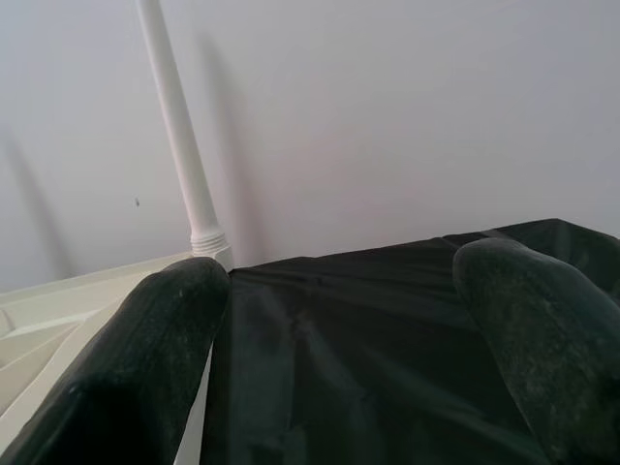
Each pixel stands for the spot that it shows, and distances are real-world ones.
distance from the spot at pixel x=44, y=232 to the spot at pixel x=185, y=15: 39 cm
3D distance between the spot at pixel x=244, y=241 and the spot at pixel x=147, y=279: 51 cm
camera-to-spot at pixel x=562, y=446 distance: 6 cm
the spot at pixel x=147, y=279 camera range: 8 cm
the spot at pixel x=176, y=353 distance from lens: 7 cm
